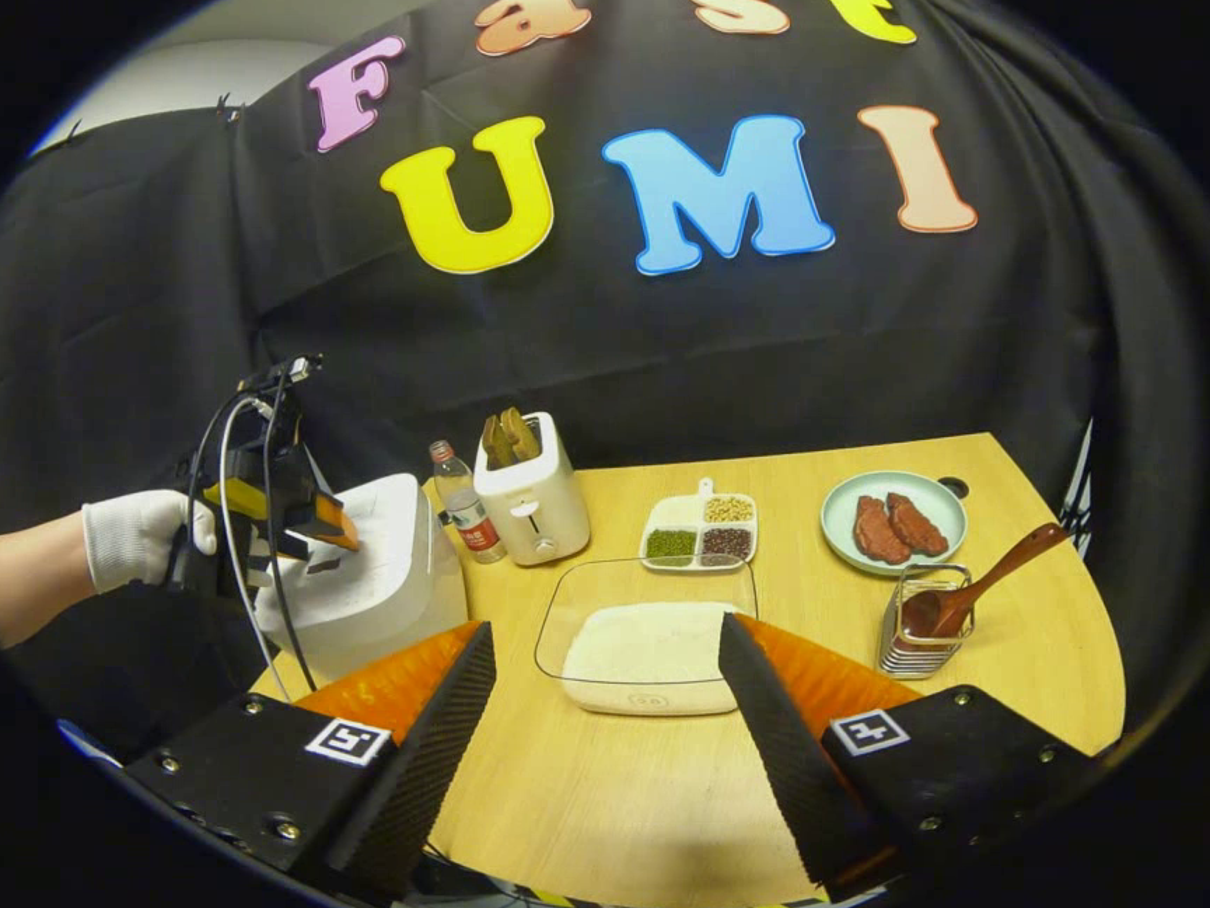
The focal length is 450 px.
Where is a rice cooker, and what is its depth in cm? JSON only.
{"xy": [374, 578], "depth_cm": 41.3}
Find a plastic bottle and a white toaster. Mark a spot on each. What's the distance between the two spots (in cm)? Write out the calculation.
Plastic bottle: pixel (465, 503), depth ≈ 58.7 cm
White toaster: pixel (531, 498), depth ≈ 54.4 cm
Difference in the image plane ≈ 10.0 cm
Depth difference = 58.7 − 54.4 = 4.3 cm
Total distance = √(difference in the image plane² + depth difference²) = √(10.0² + 4.3²) = 10.9 cm
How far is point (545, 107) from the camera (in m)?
0.564
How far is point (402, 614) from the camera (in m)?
0.396
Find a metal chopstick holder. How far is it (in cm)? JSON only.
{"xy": [915, 649], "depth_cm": 27.3}
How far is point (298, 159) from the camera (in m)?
0.640
